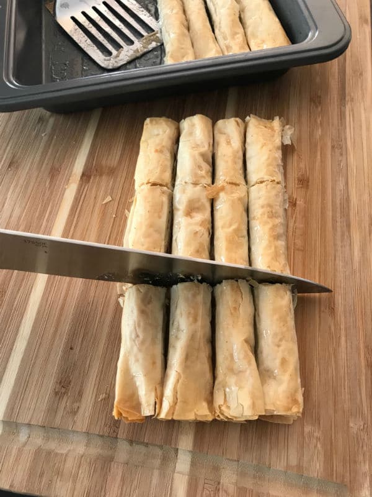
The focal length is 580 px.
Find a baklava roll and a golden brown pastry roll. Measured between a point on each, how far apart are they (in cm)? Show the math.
Baklava roll: at (235, 354), depth ≈ 32.7 cm
Golden brown pastry roll: at (189, 355), depth ≈ 32.7 cm
Gap in the image plane ≈ 2.6 cm
Depth gap = 32.7 - 32.7 = 0.0 cm
Total distance = sqrt(gap in the image plane^2 + depth gap^2) = sqrt(2.6^2 + 0.0^2) = 2.6 cm
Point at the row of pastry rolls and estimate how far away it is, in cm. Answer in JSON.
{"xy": [273, 259], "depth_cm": 34.9}
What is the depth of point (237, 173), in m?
0.379
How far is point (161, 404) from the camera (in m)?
0.319
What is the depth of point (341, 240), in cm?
38.1
